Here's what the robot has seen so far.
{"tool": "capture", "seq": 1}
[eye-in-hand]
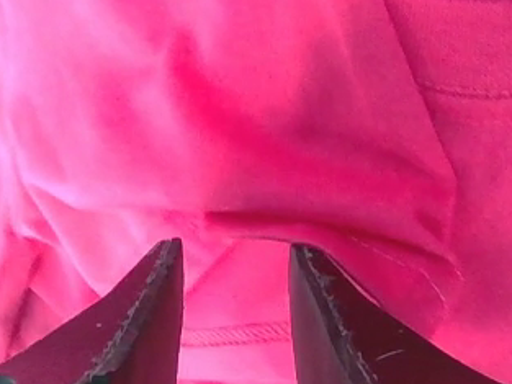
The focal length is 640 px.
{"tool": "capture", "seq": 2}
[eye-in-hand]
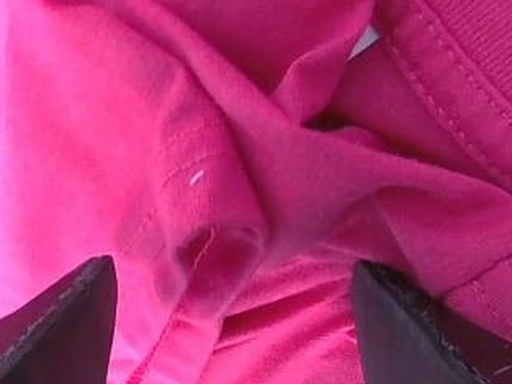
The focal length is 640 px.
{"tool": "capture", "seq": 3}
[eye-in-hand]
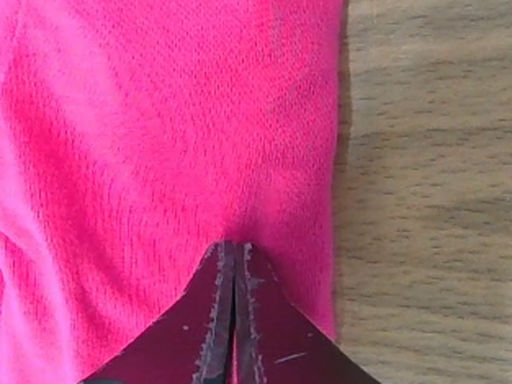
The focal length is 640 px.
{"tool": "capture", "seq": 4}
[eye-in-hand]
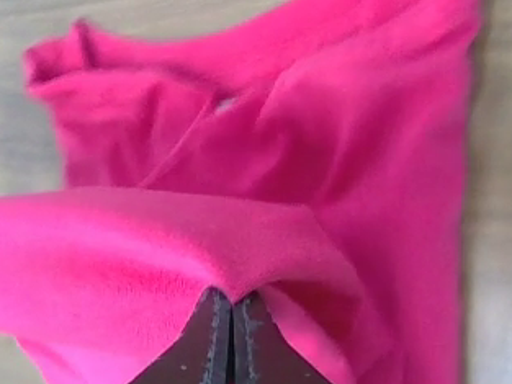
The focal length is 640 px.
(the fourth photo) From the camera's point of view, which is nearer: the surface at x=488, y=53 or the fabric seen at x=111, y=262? the fabric seen at x=111, y=262
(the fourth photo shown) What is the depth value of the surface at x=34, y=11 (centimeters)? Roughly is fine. 40 cm
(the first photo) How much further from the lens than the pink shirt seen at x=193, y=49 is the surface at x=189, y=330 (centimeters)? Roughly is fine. 3 cm
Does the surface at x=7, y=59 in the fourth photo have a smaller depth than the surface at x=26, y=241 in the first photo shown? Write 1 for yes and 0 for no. 0
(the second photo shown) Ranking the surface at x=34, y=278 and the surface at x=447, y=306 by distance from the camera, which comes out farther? the surface at x=34, y=278
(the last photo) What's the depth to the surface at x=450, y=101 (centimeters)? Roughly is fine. 24 cm
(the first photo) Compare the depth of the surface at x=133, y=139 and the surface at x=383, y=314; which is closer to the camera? the surface at x=383, y=314
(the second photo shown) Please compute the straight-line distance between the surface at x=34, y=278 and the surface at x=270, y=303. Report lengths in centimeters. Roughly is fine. 6 cm
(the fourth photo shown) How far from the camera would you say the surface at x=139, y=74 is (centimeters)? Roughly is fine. 32 cm
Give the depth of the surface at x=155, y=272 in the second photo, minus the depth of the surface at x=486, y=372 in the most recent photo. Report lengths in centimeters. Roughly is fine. -10 cm
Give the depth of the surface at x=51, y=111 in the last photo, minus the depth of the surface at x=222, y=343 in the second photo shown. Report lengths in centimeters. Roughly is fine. 21 cm
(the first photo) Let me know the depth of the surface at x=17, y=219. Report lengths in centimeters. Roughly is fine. 27 cm
